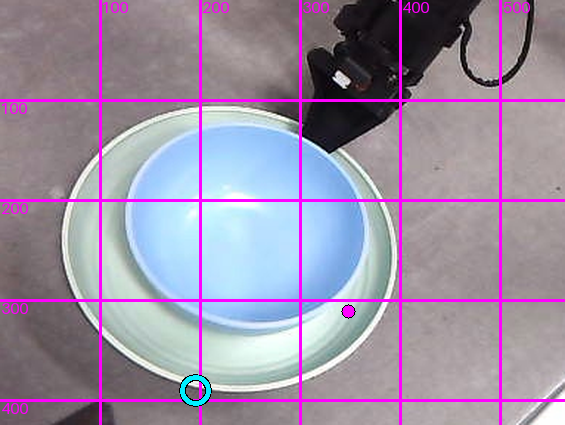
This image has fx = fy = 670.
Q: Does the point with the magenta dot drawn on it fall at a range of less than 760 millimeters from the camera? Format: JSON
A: {"answer": true}
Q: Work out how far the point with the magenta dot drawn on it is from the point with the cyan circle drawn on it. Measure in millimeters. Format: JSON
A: {"answer_mm": 102}
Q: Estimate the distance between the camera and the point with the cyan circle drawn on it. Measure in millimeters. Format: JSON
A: {"answer_mm": 389}
